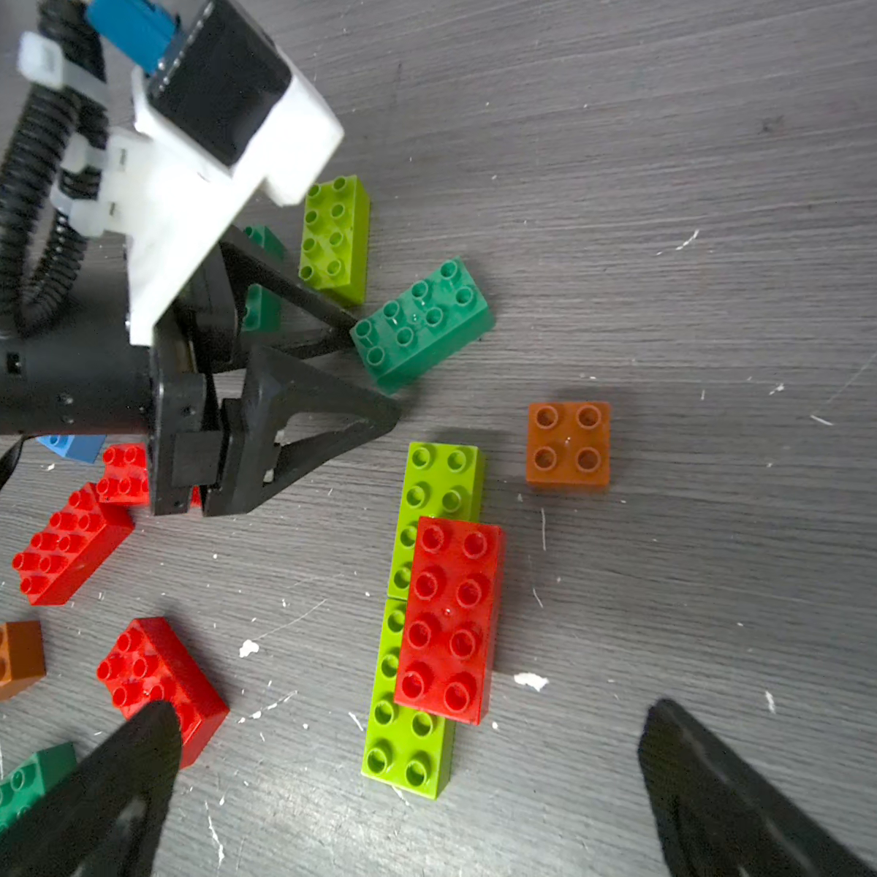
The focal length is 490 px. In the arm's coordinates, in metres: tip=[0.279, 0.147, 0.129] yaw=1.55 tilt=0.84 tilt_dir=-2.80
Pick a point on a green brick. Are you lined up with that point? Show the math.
Green brick: at (437, 315)
Going straight down, the gripper lands at: (527, 666)
Gap right in the image: about -0.029 m
Gap up in the image: about 0.141 m
Image right, in the arm's axes = (cos(yaw), sin(yaw)) = (cos(1.55), sin(1.55)) = (0.021, 1.000)
Image up, in the arm's axes = (-sin(yaw), cos(yaw)) = (-1.000, 0.021)
Move = gap right * image right + gap up * image up = -0.029 * (0.021, 1.000) + 0.141 * (-1.000, 0.021) = (-0.142, -0.026) m
New position = tip + move = (0.279, 0.147) + (-0.142, -0.026) = (0.137, 0.121) m
Length of the move = sqrt((-0.142)^2 + (-0.026)^2) = 0.144 m
Lined up (within 0.02 m)? 0.144 >= 0.02, so no
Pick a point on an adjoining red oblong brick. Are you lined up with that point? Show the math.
Adjoining red oblong brick: at (456, 568)
Going straight down, the gripper lands at: (527, 666)
Gap right in the image: about -0.018 m
Gap up in the image: about 0.034 m
Image right, in the arm's axes = (cos(yaw), sin(yaw)) = (cos(1.55), sin(1.55)) = (0.021, 1.000)
Image up, in the arm's axes = (-sin(yaw), cos(yaw)) = (-1.000, 0.021)
Move = gap right * image right + gap up * image up = -0.018 * (0.021, 1.000) + 0.034 * (-1.000, 0.021) = (-0.034, -0.017) m
New position = tip + move = (0.279, 0.147) + (-0.034, -0.017) = (0.245, 0.130) m
Length of the move = sqrt((-0.034)^2 + (-0.017)^2) = 0.038 m
Lined up (within 0.02 m)? 0.038 >= 0.02, so no
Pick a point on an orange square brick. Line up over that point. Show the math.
Orange square brick: at (568, 427)
Going straight down, the gripper lands at: (527, 666)
Gap right in the image: about 0.025 m
Gap up in the image: about 0.086 m
Image right, in the arm's axes = (cos(yaw), sin(yaw)) = (cos(1.55), sin(1.55)) = (0.021, 1.000)
Image up, in the arm's axes = (-sin(yaw), cos(yaw)) = (-1.000, 0.021)
Move = gap right * image right + gap up * image up = 0.025 * (0.021, 1.000) + 0.086 * (-1.000, 0.021) = (-0.085, 0.027) m
New position = tip + move = (0.279, 0.147) + (-0.085, 0.027) = (0.194, 0.174) m
Length of the move = sqrt((-0.085)^2 + 0.027^2) = 0.089 m
Already lined up (within 0.02 m)? 0.089 >= 0.02, so no
